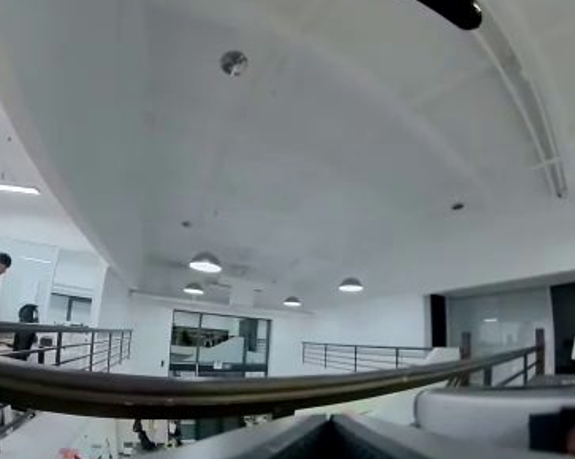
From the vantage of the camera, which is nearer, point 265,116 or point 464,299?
point 265,116

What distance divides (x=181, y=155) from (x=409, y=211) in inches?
148.65

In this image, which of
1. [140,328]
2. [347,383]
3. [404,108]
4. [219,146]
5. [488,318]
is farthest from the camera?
[140,328]

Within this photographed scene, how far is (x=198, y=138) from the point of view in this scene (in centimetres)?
308.6

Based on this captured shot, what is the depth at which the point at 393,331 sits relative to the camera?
479.6 cm

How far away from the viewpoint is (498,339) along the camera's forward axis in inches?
145.82

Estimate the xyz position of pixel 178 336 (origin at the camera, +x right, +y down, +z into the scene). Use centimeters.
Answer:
(-320.7, 286.7, 612.2)

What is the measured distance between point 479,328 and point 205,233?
21.708ft

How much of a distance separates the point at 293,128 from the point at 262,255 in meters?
3.653

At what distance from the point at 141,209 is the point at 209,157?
187.6 centimetres

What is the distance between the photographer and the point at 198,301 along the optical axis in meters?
6.564

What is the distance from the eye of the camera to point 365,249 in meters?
5.404

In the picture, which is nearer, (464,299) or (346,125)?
(346,125)

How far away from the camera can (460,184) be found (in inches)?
127.37

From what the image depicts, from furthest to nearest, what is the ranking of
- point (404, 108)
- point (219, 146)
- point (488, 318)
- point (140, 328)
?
point (140, 328), point (488, 318), point (219, 146), point (404, 108)

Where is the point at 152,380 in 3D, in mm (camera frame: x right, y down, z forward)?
(-235, 234, 323)

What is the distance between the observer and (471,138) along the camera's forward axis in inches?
98.34

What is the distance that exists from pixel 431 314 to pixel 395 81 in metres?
4.538

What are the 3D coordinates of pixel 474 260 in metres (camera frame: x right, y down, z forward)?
(3.498, 0.405, 3.698)

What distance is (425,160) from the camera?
3.013m

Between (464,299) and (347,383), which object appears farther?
(464,299)

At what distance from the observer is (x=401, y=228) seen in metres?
4.597

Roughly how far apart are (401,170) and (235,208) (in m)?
2.853
